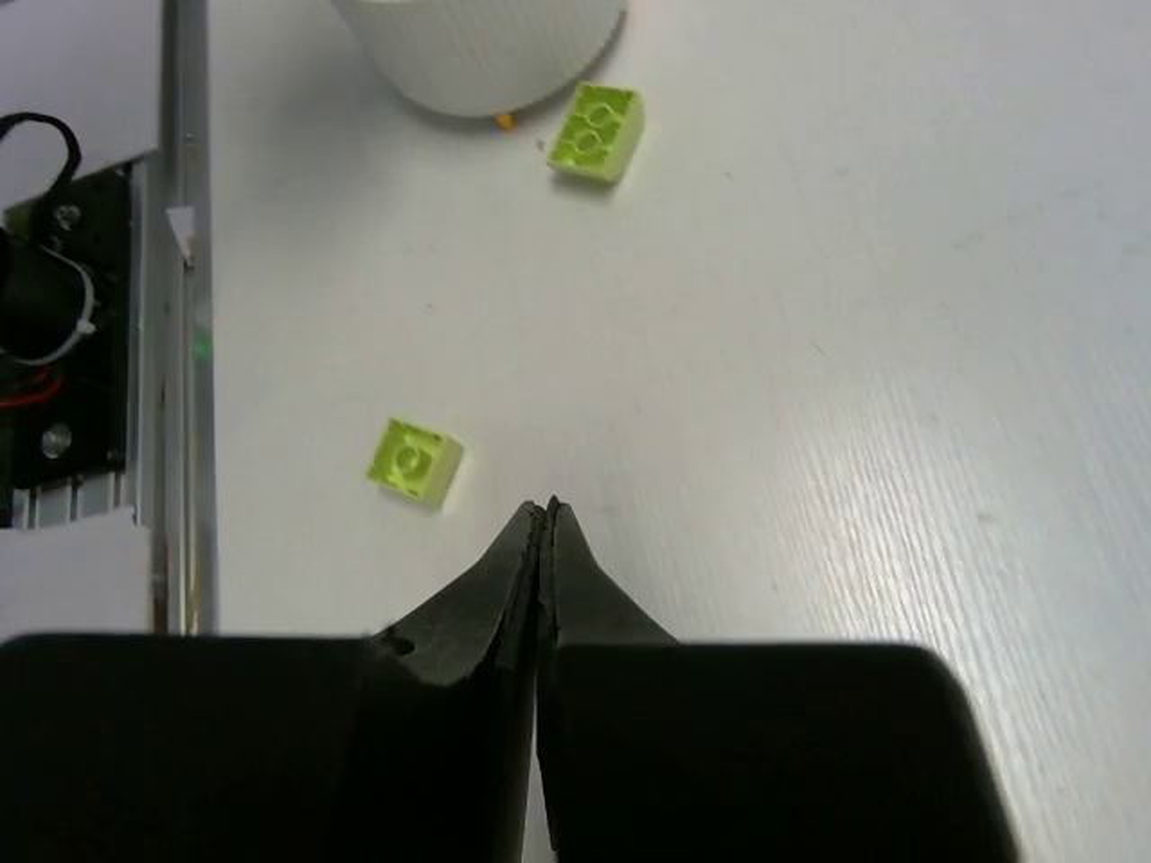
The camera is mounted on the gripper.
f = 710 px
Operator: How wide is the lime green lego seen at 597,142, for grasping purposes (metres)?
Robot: Roughly 0.038 m.
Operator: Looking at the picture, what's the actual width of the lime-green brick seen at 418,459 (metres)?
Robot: I'd estimate 0.037 m.
